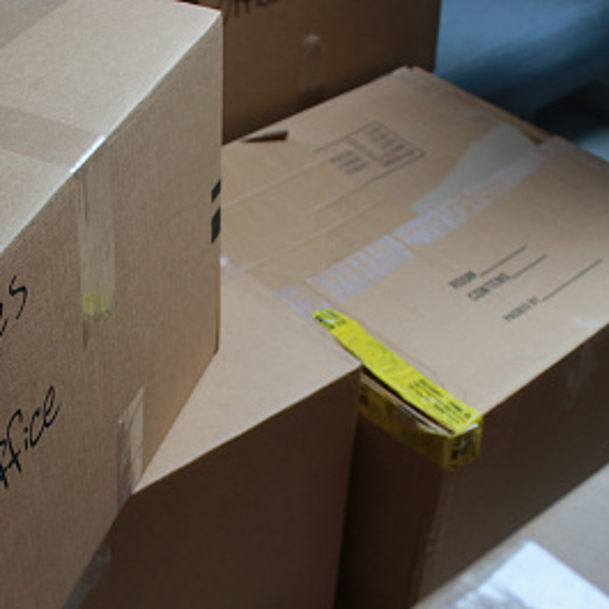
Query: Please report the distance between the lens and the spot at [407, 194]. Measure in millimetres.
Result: Estimated at 1668 millimetres.
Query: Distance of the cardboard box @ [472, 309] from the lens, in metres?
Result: 1.526 metres from the camera.
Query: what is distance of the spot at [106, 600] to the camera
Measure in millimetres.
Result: It's roughly 1351 millimetres from the lens.
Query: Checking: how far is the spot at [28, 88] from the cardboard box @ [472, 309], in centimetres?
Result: That's roughly 56.8 centimetres.
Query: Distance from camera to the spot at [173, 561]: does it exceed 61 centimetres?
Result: Yes.
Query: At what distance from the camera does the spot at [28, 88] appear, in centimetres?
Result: I'd say 111.9 centimetres.
